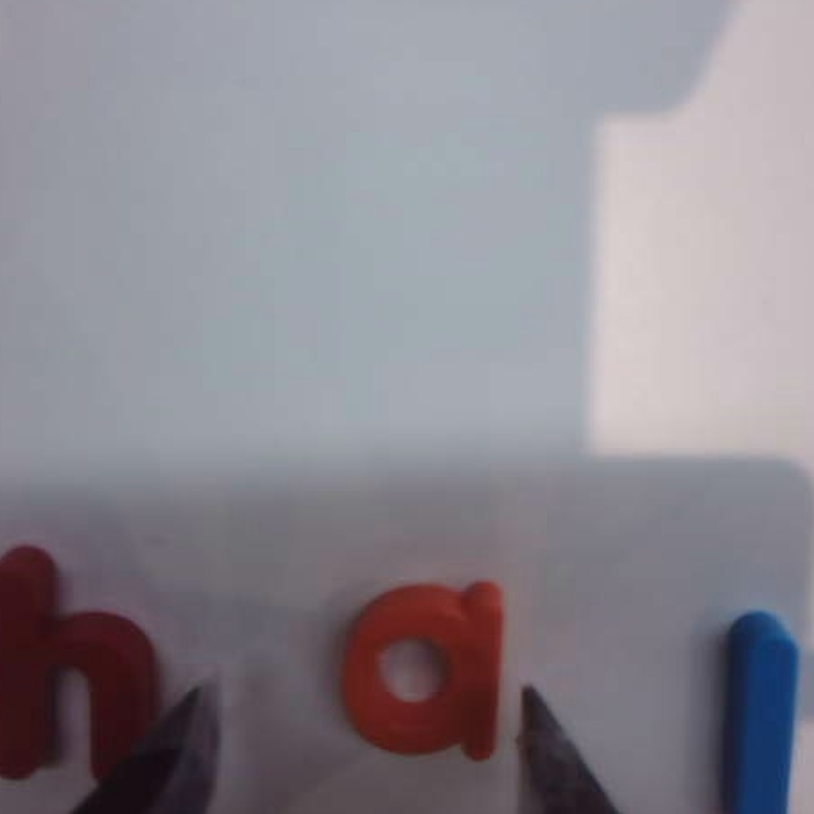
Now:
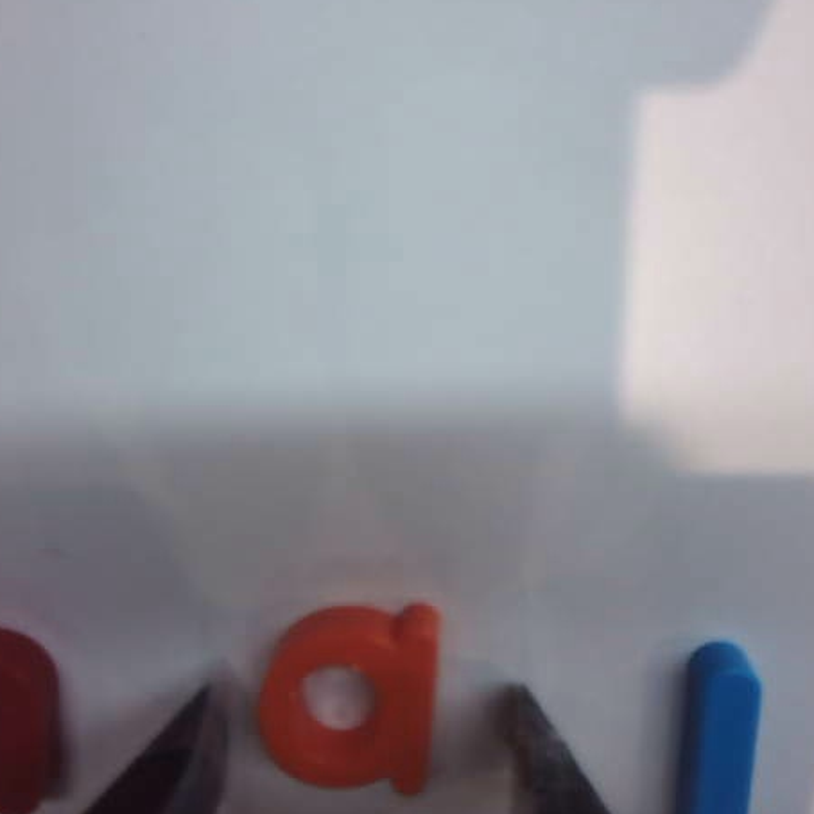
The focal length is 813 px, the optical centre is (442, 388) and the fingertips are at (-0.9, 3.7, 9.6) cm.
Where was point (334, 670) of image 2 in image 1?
[407, 643]
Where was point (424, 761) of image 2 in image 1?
[492, 726]
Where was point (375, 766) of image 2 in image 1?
[446, 734]
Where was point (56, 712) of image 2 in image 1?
[154, 687]
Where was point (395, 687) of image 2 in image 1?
[463, 658]
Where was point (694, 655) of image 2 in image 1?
[734, 626]
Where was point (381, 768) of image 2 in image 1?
[451, 735]
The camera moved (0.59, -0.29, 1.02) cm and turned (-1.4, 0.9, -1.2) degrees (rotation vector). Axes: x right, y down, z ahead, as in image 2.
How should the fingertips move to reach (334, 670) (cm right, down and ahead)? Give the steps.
Same point in image 1: (407, 643)
Lens distortion: small
Without the rotation = (407, 643) rotated by (1.4, -0.9, 1.2) degrees = (389, 621)
Parallax in x = 389 − 334 = 55 px
Pixels from centre = 389 − 442 = -53 px
Depth = (focal length × move right − pixels from centre × move ahead) ÷ parallax = (813 × 0.59 − (-53) × 1.02) ÷ 55 = (479.67 − (-54.06)) ÷ 55 = 533.73 ÷ 55 = 9.7 cm
Right of the camera = (x − centre x) × depth ÷ focal length = (334 − 442) × 9.7 ÷ 813 = -1.3 cm
Down from the camera = (y − centre y) × depth ÷ focal length = (670 − 388) × 9.7 ÷ 813 = 3.4 cm
Offset = (right, down, depth) − fingertips = (-1.3, 3.4, 9.7) − (-0.9, 3.7, 9.6) = (-0.4, -0.3, 0.1) cm
Is that point where the fingertips would close? yes
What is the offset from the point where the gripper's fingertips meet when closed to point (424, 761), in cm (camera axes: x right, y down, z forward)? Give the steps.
Same point in image 1: (492, 726)
Lens distortion: small
Without the rotation = (492, 726) rotated by (1.4, -0.9, 1.2) degrees = (472, 704)
Parallax in y = 704 − 761 = -57 px
Pixels from centre = 704 − 388 = 316 px
Depth = (focal length × move down − pixels from centre × move ahead) ÷ parallax = (813 × (-0.29) − 316 × 1.02) ÷ (-57) = (-235.77 − 322.32) ÷ (-57) = -558.09 ÷ (-57) = 9.8 cm
Right of the camera = (x − centre x) × depth ÷ focal length = (424 − 442) × 9.8 ÷ 813 = -0.2 cm
Down from the camera = (y − centre y) × depth ÷ focal length = (761 − 388) × 9.8 ÷ 813 = 4.5 cm
Offset = (right, down, depth) − fingertips = (-0.2, 4.5, 9.8) − (-0.9, 3.7, 9.6) = (0.7, 0.8, 0.2) cm
Is that point where the fingertips would close? yes
